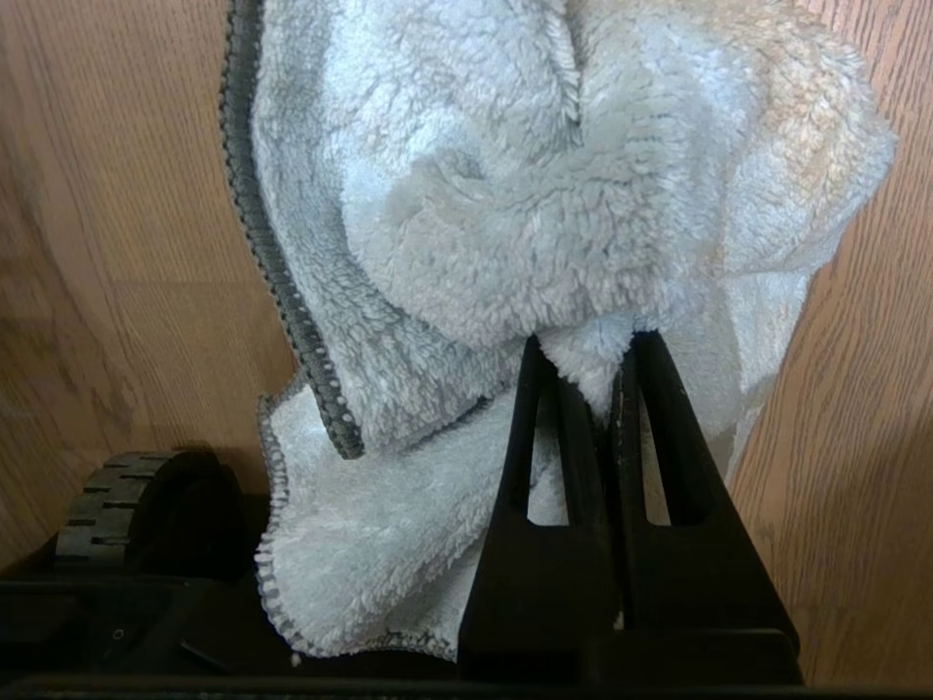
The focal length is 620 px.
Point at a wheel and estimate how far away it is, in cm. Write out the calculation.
Position in the image: (156, 518)
Endpoints: (69, 508), (244, 517)
Size in pixels = √((244 - 69)² + (517 - 508)²) = 175 px
True size ≈ 13.3 cm
Depth = focal length · true size / size in pixels = 620 · 13.3 / 175 = 47.1 cm
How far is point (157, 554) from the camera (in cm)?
44.0
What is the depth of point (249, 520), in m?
0.546
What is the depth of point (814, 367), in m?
0.465
